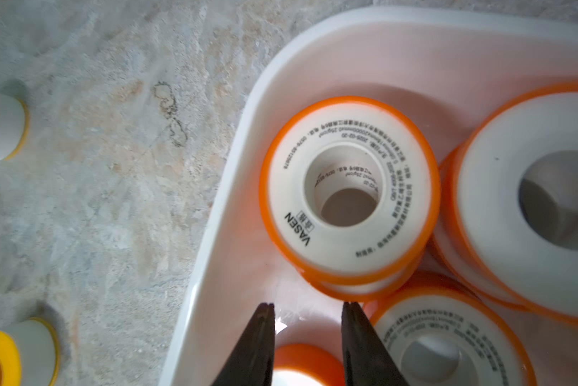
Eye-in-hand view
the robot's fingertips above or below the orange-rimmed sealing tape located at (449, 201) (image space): below
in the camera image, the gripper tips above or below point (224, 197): below
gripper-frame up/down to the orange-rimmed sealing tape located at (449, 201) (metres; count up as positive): 0.04
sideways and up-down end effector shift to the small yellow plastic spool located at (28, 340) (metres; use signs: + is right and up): [-0.20, -0.09]
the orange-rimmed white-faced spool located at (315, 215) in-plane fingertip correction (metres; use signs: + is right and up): [0.00, 0.03]
